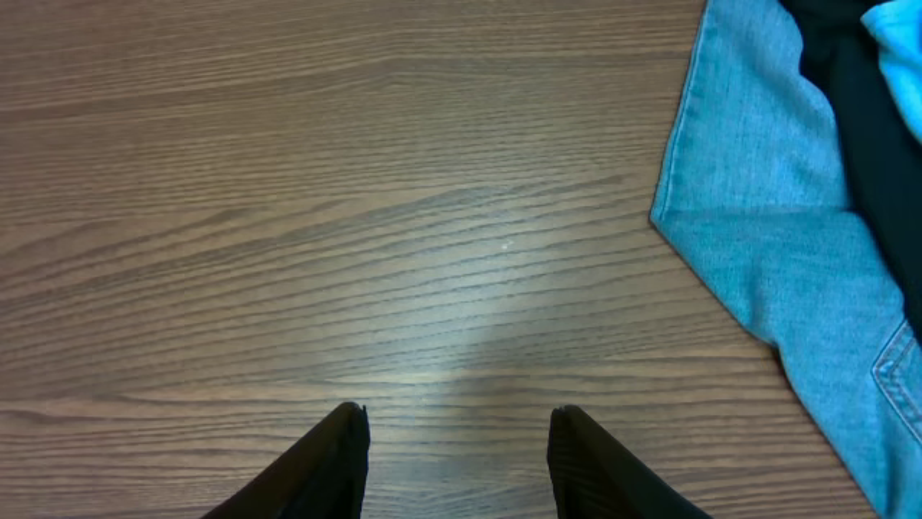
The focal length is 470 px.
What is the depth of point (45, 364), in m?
0.313
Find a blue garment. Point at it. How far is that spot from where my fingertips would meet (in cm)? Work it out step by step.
Where the fingertips would meet: at (455, 429), depth ~ 9.5 cm
Blue garment: at (754, 215), depth ~ 29.7 cm
Ahead = object depth - fingertip depth = 29.7 - 9.5 = 20.2 cm
Right of the fingertips ~ 19.0 cm
Down from the fingertips ~ -6.2 cm
Total distance = sqrt(ahead**2 + right**2 + down**2) = sqrt(20.2**2 + 19.0**2 + (-6.2)**2) = 28.4 cm
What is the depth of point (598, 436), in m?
0.076
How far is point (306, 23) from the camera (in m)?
0.345
